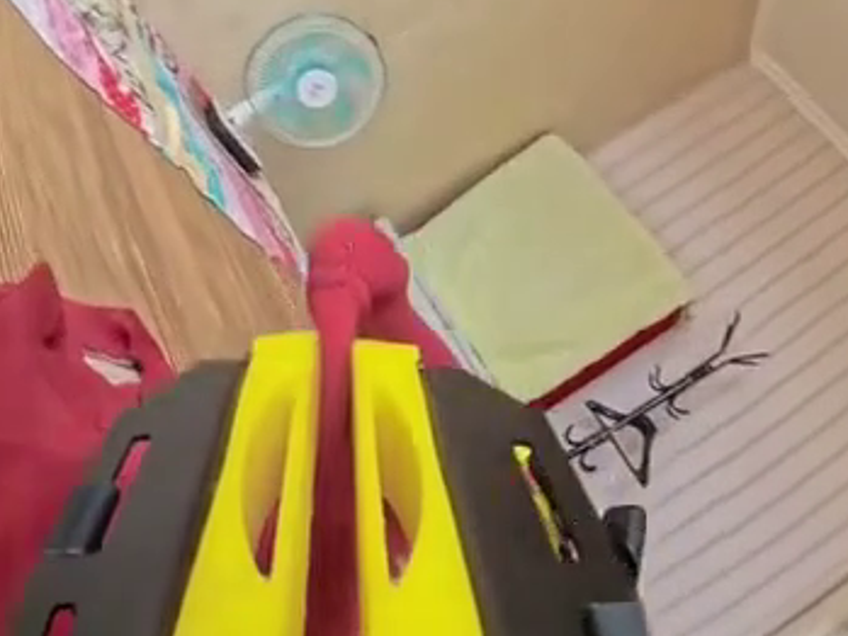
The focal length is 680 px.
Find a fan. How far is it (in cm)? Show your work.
Position in the image: (314, 83)
Edge pixels: (287, 144), (342, 17)
Size in pixels = √((342 - 287)² + (144 - 17)²) = 138 px
Real size ≈ 47.4 cm
Distance from the camera = focal length × real size / size in pixels = 680 × 47.4 / 138 = 233.6 cm
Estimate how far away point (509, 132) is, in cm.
349.2
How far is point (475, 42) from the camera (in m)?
2.865
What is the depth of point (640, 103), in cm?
377.4
